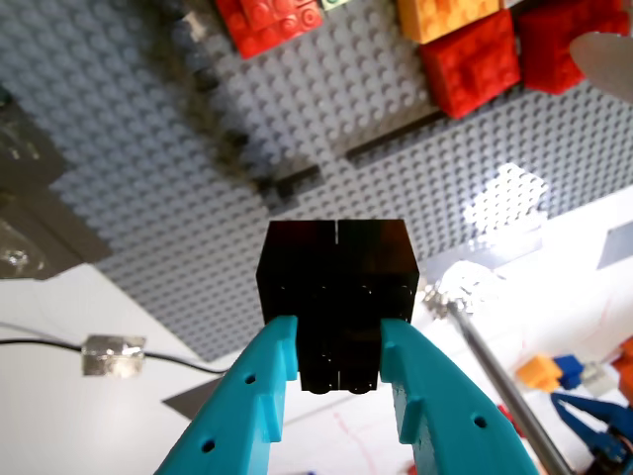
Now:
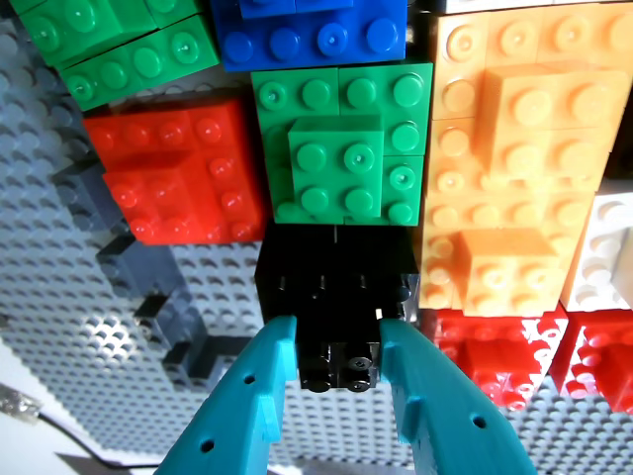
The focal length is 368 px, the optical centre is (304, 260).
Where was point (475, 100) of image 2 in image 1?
out of view
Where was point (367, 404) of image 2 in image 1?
[400, 199]
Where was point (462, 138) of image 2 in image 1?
out of view
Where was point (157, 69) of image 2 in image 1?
out of view
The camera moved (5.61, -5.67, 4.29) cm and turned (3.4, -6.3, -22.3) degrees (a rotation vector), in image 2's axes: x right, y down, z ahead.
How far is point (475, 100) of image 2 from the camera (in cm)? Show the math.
Same point in image 1: out of view, so can't triangulate
Depth ≈ 6.3 cm
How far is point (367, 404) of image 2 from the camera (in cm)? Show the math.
Same point in image 1: (400, 199)
Lens distortion: small
Without the rotation = (400, 199) rotated by (-3.4, 6.3, 22.3) degrees = (456, 269)
Disparity in y = 269 − 404 = -135 px
Pixels from centre = 269 − 260 = 9 px
Depth = (focal length × move down − pixels from centre × move ahead) ÷ disparity = (368 × (-5.67) − 9 × 4.29) ÷ (-135) = (-2086.56 − 38.61) ÷ (-135) = -2125.17 ÷ (-135) = 15.7 cm
